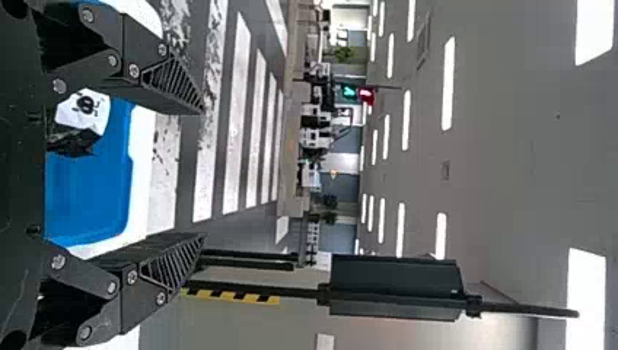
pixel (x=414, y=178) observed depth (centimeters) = 550
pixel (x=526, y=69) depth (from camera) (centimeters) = 252
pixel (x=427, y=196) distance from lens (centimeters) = 475
